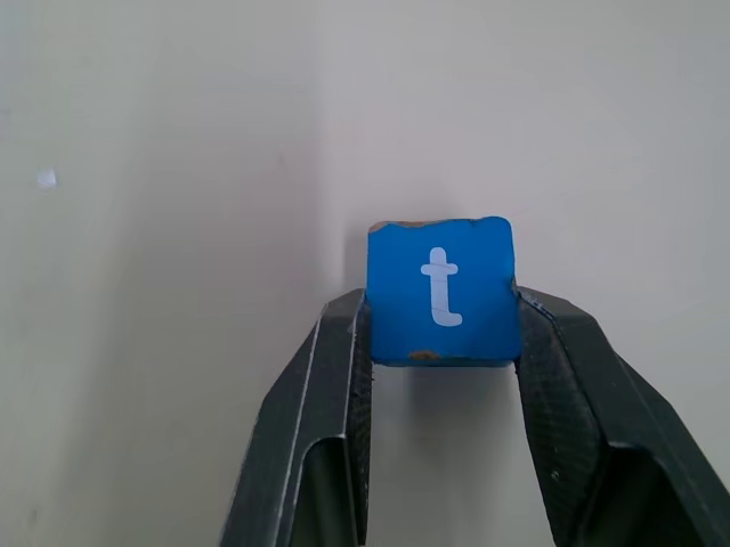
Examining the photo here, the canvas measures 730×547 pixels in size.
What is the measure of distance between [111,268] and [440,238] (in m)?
0.08

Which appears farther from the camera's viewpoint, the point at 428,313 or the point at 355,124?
the point at 355,124

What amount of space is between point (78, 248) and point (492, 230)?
0.347ft

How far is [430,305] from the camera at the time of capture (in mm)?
97

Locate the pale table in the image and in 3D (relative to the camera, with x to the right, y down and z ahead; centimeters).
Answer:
[172,228], at (-5.0, -1.2, 12.0)

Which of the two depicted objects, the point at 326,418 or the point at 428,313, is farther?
the point at 428,313

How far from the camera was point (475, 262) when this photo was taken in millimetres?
100

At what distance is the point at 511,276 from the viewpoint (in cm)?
9.8

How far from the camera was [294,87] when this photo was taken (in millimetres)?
135

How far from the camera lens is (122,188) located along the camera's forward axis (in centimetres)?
12.4

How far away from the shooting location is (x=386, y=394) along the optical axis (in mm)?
101

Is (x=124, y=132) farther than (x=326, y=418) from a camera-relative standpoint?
Yes

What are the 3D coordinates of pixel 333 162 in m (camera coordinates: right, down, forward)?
(-0.007, -0.031, 0.127)

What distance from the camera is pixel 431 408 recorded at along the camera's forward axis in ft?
0.33

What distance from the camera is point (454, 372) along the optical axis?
0.342 feet

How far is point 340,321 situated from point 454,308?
2.9 cm

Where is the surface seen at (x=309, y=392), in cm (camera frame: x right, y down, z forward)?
(-0.7, 1.8, 6.6)
